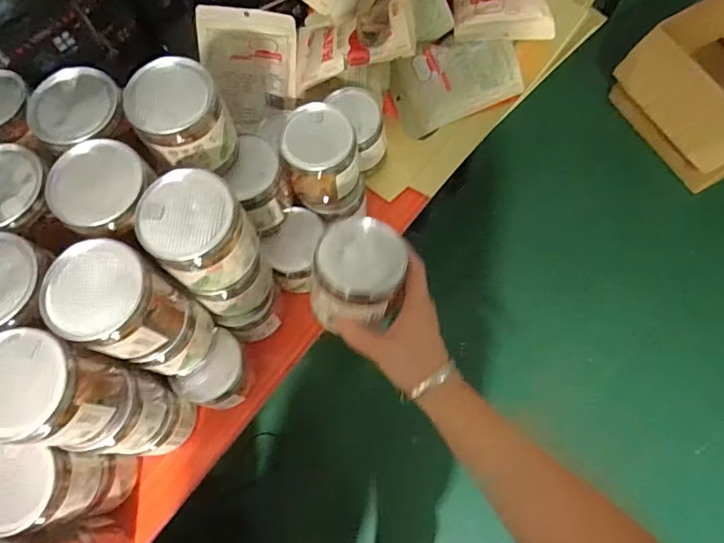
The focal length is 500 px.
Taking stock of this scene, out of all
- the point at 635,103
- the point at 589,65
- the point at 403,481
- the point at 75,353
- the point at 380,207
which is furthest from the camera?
the point at 589,65

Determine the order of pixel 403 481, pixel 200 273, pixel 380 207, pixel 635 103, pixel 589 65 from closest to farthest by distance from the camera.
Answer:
pixel 200 273 < pixel 380 207 < pixel 403 481 < pixel 635 103 < pixel 589 65

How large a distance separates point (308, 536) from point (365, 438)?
26.7cm

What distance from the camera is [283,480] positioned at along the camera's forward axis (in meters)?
1.270

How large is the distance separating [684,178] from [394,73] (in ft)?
3.806

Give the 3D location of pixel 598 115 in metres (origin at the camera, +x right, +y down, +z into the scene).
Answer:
(0.791, -0.521, 1.696)

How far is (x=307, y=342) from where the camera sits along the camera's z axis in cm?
62.6

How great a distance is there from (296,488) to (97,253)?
104.3 cm

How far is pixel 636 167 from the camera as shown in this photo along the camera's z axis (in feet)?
5.275

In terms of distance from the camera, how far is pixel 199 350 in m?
0.499

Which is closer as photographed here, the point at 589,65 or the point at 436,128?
the point at 436,128

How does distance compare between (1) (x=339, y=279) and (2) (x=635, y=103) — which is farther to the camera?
(2) (x=635, y=103)

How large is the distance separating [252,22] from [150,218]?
41.7 centimetres

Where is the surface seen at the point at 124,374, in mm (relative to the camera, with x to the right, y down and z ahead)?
(-210, 91, 439)

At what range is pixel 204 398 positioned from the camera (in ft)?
1.753

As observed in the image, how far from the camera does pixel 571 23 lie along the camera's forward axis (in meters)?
0.725

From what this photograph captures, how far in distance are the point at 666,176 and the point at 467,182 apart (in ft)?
1.921

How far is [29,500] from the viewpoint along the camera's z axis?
0.414 m

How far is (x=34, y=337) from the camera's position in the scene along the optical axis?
1.226 feet

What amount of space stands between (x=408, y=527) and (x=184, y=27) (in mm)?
1152

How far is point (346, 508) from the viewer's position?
124.1 cm

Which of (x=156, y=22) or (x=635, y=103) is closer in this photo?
(x=156, y=22)

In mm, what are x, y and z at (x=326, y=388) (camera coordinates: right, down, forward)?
(-94, 311, 1335)
